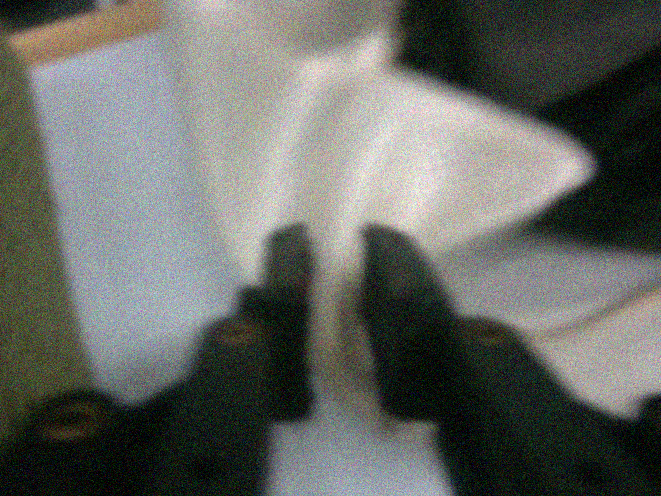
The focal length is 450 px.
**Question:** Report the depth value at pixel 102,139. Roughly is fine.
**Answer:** Its depth is about 11 in.

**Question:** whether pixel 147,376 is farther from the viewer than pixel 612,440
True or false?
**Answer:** true

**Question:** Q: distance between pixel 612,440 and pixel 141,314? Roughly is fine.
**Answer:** It's about 8 in.

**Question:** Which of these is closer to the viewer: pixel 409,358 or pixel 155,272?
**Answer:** Pixel 409,358 is nearer.

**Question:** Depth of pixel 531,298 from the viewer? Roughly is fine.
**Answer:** It's about 8 in away.

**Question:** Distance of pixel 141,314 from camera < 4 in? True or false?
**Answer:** false

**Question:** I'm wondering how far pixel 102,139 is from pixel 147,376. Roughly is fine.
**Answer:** That's roughly 6 in.

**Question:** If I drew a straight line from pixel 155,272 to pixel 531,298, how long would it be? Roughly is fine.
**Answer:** It's about 7 in.

